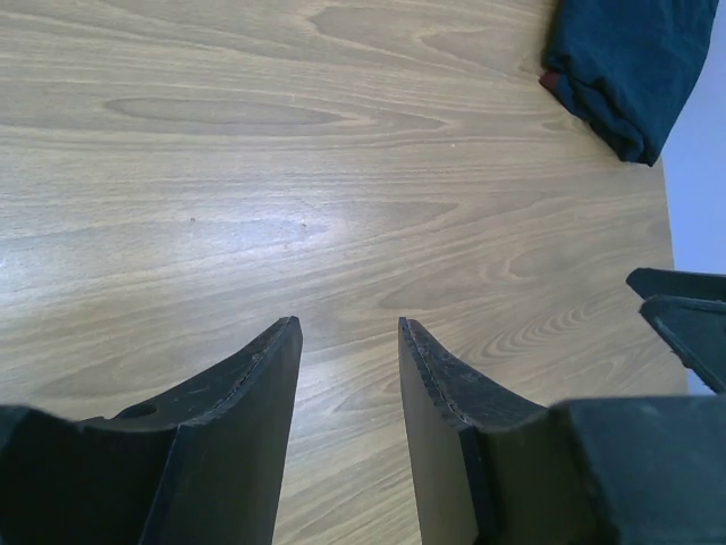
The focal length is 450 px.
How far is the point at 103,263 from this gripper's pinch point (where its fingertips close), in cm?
16.8

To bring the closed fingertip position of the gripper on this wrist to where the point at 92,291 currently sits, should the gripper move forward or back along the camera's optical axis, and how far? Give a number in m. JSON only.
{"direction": "forward", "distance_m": 0.088}

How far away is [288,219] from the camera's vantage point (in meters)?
0.30

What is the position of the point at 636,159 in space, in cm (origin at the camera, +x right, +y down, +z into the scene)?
(33.8, -14.9, 54.9)

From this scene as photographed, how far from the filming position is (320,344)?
31.3 centimetres

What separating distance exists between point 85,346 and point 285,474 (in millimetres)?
147

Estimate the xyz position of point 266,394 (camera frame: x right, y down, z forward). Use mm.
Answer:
(-23, 26, 100)

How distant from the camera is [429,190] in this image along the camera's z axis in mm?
376

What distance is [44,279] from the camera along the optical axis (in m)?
0.23

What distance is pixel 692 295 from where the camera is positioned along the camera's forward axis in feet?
0.92

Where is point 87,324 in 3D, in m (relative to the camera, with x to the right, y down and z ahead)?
(-0.150, 0.024, 0.236)

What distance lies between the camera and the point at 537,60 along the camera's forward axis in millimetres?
470

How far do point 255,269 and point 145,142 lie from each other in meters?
0.10

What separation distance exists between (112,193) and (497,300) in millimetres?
324

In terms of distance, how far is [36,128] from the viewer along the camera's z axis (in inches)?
8.93

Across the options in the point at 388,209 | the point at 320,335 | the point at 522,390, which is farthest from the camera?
the point at 522,390

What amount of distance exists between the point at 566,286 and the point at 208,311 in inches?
14.96

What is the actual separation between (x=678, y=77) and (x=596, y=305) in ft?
0.92

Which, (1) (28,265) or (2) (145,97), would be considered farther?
(2) (145,97)

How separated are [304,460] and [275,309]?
106 millimetres

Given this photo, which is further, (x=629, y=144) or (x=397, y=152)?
(x=629, y=144)

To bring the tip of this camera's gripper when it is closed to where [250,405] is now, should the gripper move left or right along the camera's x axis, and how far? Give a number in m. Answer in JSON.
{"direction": "left", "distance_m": 0.017}

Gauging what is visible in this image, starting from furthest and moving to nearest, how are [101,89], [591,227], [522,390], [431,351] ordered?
[591,227] > [522,390] > [101,89] > [431,351]

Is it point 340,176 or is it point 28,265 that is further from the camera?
point 340,176

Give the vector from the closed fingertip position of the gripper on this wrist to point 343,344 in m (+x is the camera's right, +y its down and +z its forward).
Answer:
(-0.011, 0.032, 0.174)

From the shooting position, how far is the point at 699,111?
608 millimetres

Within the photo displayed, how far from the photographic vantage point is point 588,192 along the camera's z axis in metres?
0.52
